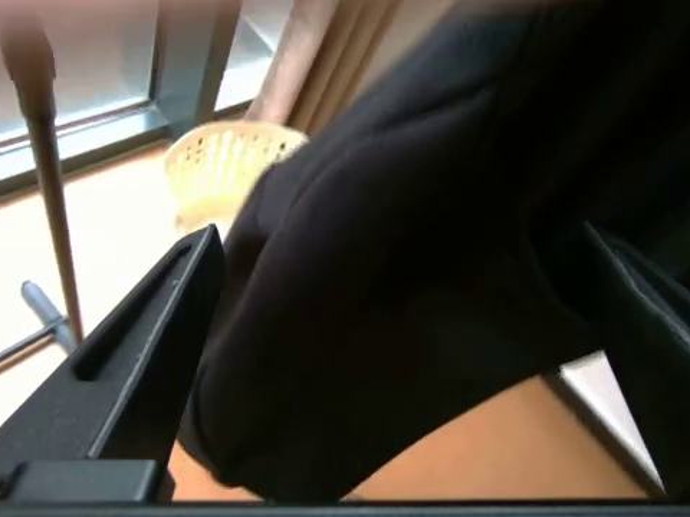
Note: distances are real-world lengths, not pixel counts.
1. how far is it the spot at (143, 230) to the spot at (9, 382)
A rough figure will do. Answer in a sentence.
The spot at (143, 230) and the spot at (9, 382) are 47 cm apart.
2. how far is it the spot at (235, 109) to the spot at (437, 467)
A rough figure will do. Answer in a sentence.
The spot at (235, 109) and the spot at (437, 467) are 124 cm apart.
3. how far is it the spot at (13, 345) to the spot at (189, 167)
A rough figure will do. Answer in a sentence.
The spot at (13, 345) and the spot at (189, 167) are 55 cm apart.
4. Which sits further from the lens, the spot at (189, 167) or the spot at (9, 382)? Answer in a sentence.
In terms of distance to the camera, between the spot at (9, 382) and the spot at (189, 167) the larger belongs to the spot at (189, 167).
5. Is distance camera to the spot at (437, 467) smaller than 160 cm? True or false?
True.
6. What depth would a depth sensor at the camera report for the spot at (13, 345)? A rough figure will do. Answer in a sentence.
The distance from the camera to the spot at (13, 345) comes out to 101 cm.
